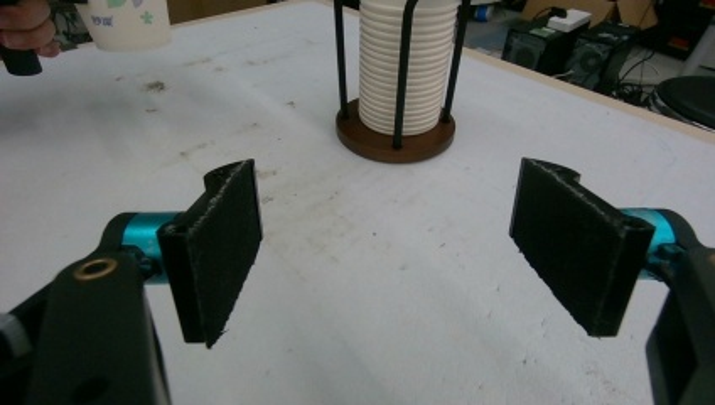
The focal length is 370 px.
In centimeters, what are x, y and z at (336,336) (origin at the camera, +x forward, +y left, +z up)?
(19.0, 1.1, -7.0)

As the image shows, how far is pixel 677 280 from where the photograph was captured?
0.070m

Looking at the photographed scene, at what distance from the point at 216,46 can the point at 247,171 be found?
0.462 meters

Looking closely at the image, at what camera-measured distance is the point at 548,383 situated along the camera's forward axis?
0.570 ft

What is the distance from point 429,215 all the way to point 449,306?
2.83 inches

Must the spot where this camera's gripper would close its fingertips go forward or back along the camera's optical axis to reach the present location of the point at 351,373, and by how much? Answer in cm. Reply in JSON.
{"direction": "forward", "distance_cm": 6.4}

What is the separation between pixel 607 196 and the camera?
27.3 centimetres

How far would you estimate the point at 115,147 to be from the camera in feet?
1.028

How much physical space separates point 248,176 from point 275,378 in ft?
0.380

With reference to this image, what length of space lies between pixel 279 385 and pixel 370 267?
8.3 centimetres

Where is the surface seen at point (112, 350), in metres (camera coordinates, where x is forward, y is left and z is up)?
(0.049, 0.033, -0.020)

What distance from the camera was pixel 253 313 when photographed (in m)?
0.200

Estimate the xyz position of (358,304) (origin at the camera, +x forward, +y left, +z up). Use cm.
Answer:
(20.4, -0.1, -5.7)

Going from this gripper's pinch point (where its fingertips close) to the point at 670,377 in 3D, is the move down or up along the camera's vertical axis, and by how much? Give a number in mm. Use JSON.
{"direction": "down", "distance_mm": 25}

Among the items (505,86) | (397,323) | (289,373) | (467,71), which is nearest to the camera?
(289,373)

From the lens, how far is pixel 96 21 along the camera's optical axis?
0.251 m

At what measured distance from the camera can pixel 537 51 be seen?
1.458 metres

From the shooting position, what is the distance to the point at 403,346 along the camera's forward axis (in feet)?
0.611

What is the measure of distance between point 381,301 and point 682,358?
15.2 cm

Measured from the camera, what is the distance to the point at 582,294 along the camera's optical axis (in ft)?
0.269

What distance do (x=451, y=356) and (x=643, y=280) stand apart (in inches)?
5.22

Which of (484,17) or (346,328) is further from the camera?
(484,17)

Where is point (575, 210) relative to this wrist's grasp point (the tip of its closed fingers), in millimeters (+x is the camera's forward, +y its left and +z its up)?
(-28, -42, 5)

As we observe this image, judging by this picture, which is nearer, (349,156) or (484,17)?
(349,156)

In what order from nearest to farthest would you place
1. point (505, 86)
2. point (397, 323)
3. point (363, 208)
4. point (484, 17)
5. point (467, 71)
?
1. point (397, 323)
2. point (363, 208)
3. point (505, 86)
4. point (467, 71)
5. point (484, 17)

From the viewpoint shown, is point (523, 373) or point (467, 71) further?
point (467, 71)

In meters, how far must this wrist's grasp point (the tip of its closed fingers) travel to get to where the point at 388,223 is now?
0.139
